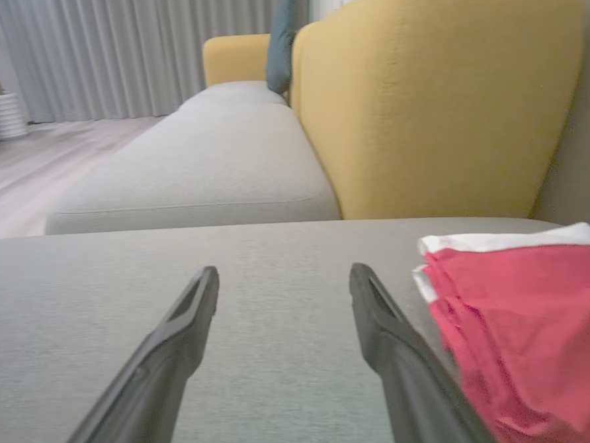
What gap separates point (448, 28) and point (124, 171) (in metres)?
0.606

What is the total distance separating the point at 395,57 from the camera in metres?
0.466

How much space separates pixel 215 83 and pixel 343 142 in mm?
2434

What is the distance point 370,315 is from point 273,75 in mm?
1879

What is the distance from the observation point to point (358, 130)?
1.803 feet

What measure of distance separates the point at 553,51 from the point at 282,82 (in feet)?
4.794

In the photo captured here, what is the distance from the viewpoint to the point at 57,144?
2540 mm

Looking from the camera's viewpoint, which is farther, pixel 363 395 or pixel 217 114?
pixel 217 114

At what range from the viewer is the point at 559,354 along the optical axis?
166 mm

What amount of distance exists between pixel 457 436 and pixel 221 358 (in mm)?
185

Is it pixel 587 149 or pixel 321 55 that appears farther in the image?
pixel 321 55

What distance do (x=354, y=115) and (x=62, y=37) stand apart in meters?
3.919

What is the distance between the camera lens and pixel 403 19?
1.487 ft

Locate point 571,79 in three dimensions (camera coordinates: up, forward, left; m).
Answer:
(0.199, 0.474, -0.387)

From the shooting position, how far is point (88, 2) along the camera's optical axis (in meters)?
3.098

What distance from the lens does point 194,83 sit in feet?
11.533

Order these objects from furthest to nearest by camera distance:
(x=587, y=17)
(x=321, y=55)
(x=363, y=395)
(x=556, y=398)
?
1. (x=321, y=55)
2. (x=587, y=17)
3. (x=363, y=395)
4. (x=556, y=398)

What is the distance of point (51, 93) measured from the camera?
132.96 inches

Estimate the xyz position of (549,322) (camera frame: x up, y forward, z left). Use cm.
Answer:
(-5.6, 17.9, -14.1)

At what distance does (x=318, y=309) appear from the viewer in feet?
0.846

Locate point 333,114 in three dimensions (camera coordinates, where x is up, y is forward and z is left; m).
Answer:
(0.227, 0.720, -0.081)

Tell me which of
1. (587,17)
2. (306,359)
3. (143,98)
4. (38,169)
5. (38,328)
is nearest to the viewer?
(306,359)

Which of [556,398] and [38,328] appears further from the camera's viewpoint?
[38,328]
